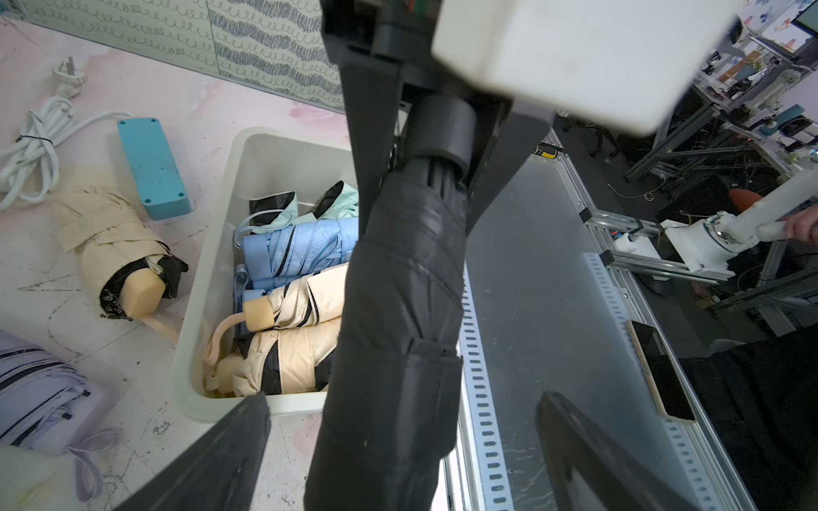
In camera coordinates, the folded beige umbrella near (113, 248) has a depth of 11.8 inches.
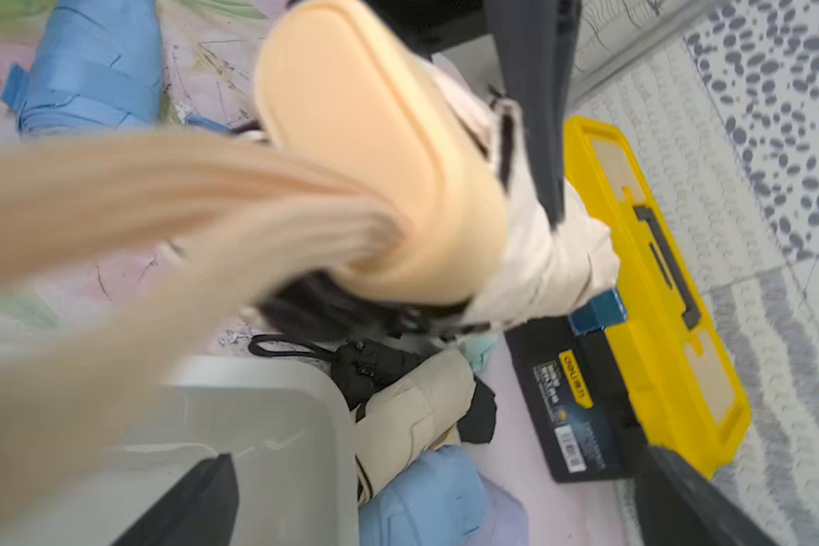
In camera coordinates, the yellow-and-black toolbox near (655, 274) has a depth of 18.7 inches.
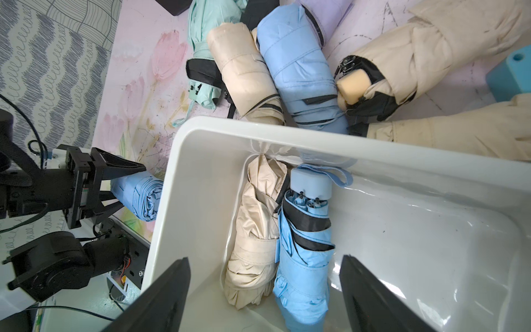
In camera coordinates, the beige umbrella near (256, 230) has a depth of 8.7 inches.
